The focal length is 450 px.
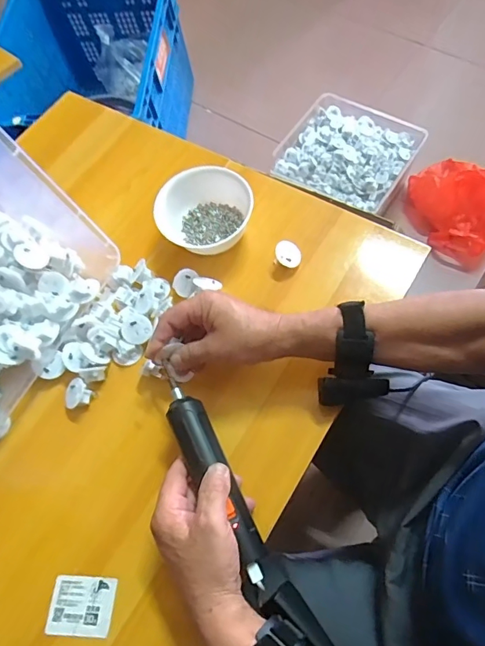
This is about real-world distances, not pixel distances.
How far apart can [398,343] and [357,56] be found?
1.418 metres

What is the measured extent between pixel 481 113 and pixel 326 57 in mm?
546

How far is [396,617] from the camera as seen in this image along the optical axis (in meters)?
0.430

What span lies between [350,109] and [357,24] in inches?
21.56

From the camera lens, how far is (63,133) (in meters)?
0.701

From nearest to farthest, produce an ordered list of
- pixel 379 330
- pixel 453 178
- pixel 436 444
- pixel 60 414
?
pixel 379 330 < pixel 436 444 < pixel 60 414 < pixel 453 178

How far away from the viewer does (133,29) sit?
1.299m

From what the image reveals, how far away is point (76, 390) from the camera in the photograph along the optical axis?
0.501 metres

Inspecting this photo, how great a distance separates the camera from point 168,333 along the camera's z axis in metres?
0.457

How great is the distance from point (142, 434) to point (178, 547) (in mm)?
157

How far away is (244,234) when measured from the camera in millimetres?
572

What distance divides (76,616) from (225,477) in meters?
0.195

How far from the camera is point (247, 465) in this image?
454mm

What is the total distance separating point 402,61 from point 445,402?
1.314 metres

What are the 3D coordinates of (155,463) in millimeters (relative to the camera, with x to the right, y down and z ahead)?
(-87, 150, 471)

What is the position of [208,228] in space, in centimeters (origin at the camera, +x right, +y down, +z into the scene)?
(-3.6, -11.5, 59.0)

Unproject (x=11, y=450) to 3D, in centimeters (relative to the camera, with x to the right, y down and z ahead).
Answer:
(-24.1, 14.0, 50.9)

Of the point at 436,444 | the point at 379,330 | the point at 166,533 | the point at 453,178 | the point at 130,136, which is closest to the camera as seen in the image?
the point at 166,533

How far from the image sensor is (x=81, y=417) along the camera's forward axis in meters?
0.507

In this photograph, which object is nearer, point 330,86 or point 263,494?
point 263,494

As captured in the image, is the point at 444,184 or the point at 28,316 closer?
the point at 28,316

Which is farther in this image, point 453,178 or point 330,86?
point 330,86

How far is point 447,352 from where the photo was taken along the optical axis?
395 millimetres
